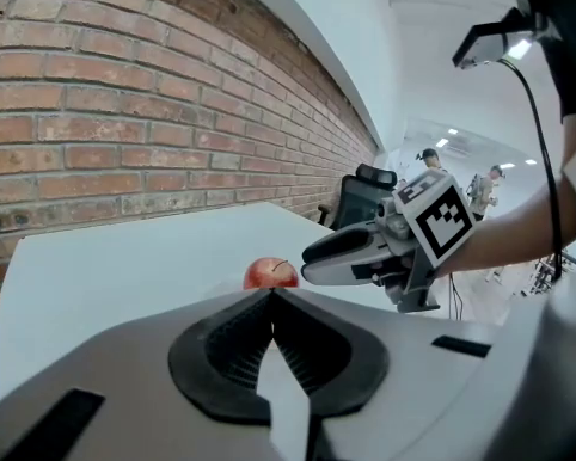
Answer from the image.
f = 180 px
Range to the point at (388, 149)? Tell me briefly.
About 2.613 m.

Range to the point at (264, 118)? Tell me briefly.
About 0.550 m.

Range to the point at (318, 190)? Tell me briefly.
About 1.189 m.

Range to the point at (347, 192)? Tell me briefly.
About 1.431 m.

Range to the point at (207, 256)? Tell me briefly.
About 0.344 m.

